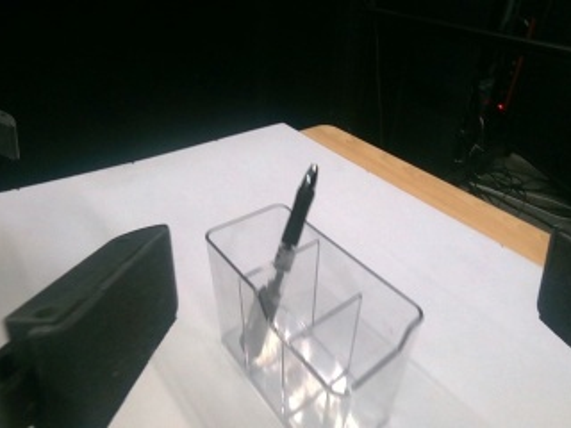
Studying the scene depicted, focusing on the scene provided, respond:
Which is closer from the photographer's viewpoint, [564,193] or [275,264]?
[275,264]

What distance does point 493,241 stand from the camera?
39.9 cm

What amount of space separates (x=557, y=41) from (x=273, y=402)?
197.9cm

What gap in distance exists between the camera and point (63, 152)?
0.755 metres

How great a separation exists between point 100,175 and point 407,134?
1331 mm

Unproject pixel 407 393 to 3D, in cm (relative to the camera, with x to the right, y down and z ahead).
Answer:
(8.6, 12.6, 26.4)

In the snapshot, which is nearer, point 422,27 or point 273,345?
point 273,345

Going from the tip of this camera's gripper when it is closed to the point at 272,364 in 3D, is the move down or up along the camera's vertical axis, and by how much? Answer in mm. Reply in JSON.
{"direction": "down", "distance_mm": 78}

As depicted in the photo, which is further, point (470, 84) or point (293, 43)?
point (470, 84)

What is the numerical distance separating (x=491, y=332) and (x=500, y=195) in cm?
169.1

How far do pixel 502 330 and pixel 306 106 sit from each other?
1.040 m

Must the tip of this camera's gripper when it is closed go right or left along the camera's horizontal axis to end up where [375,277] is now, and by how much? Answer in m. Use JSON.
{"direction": "right", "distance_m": 0.034}

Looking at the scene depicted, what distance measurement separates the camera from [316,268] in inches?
10.10

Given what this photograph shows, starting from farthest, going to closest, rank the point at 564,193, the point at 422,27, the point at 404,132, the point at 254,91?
the point at 564,193 > the point at 404,132 > the point at 422,27 > the point at 254,91

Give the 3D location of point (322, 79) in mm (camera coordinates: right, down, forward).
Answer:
(121, -439, 1254)

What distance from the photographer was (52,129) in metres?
0.732

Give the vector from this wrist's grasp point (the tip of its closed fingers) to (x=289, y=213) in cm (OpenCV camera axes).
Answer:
(-1.4, -0.9, 16.4)

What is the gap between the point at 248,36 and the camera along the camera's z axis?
980 millimetres

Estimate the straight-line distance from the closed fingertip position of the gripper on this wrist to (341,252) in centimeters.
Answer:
12.6

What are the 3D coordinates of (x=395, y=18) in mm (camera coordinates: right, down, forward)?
(352, -625, 1211)

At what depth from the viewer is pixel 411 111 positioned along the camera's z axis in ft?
5.005

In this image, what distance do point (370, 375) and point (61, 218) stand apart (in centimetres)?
37.7

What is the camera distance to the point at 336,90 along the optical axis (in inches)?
51.52

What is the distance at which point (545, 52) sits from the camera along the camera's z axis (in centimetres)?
91.0

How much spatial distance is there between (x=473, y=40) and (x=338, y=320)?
1.100 metres

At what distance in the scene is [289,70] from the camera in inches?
44.55

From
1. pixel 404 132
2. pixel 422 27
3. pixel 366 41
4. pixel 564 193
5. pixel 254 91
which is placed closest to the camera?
pixel 254 91
